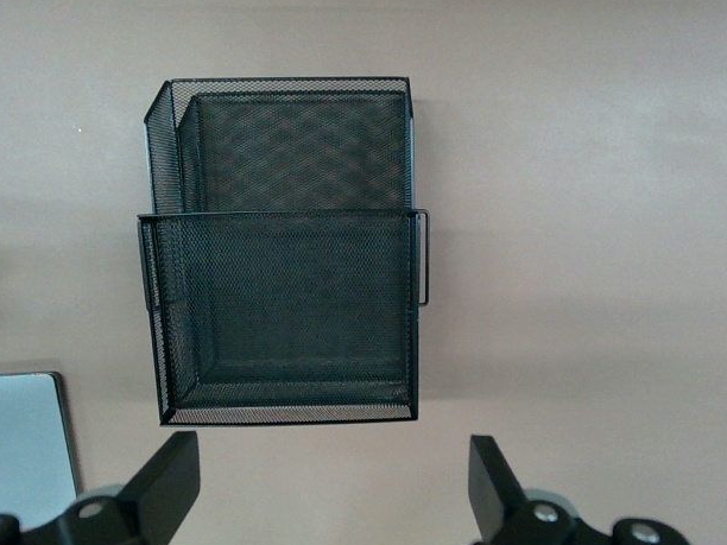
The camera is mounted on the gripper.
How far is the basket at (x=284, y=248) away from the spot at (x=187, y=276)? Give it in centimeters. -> 11.4
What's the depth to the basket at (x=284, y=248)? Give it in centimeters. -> 54.6
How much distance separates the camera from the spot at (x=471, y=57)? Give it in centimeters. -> 52.6
